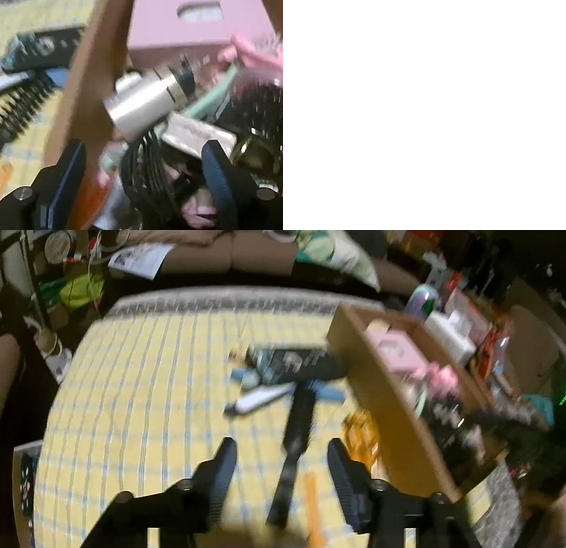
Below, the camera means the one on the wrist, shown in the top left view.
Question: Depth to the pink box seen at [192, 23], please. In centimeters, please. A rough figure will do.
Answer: 28 centimeters

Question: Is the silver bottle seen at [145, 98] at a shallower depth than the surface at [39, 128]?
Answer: yes

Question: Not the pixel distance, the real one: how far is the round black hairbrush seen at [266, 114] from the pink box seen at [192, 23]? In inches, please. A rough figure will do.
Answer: 6 inches

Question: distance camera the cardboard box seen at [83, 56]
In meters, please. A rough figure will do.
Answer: 0.21 meters

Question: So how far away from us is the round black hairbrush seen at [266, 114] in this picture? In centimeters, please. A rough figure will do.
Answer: 17 centimeters

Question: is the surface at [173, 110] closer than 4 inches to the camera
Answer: no

